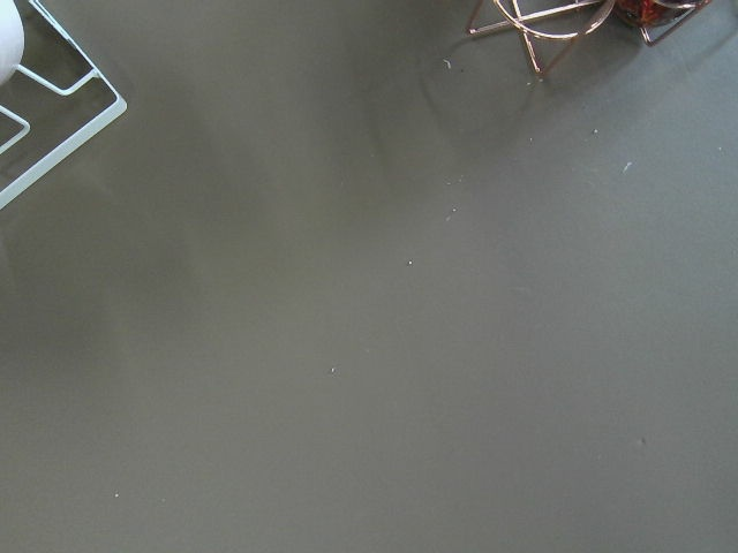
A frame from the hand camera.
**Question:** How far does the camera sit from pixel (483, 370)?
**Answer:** 0.373 metres

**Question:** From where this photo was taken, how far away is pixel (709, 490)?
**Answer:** 0.380 metres

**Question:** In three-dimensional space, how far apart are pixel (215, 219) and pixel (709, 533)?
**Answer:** 0.412 metres

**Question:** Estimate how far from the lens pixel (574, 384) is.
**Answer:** 0.377 metres

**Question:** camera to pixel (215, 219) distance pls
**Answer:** 0.365 metres

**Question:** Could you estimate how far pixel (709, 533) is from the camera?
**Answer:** 0.378 metres

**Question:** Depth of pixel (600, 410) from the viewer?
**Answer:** 0.377 metres

